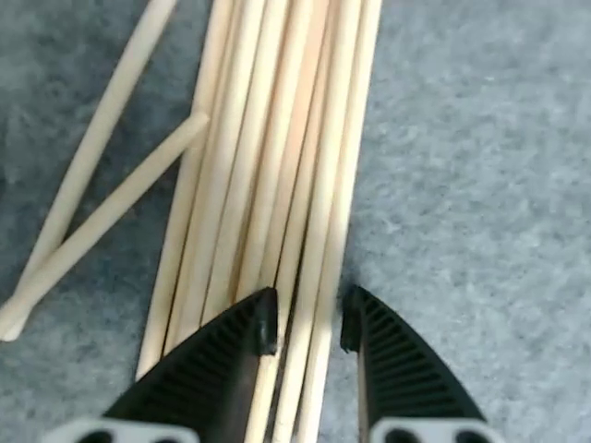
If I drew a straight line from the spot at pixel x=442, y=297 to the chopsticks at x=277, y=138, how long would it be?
About 0.070 metres apart.

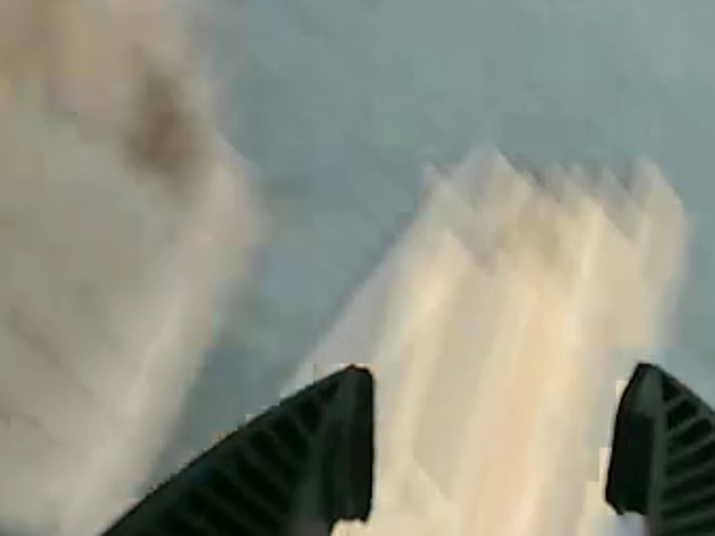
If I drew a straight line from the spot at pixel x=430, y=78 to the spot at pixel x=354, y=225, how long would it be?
About 0.065 metres apart.

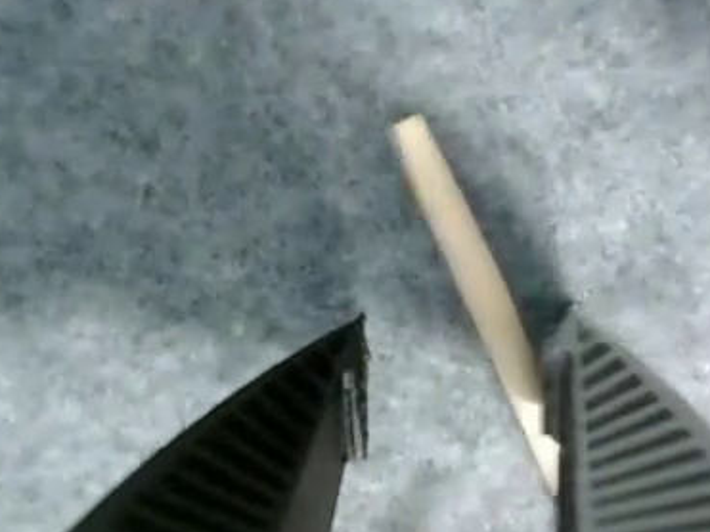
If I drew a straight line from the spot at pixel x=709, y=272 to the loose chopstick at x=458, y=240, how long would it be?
About 0.034 metres apart.

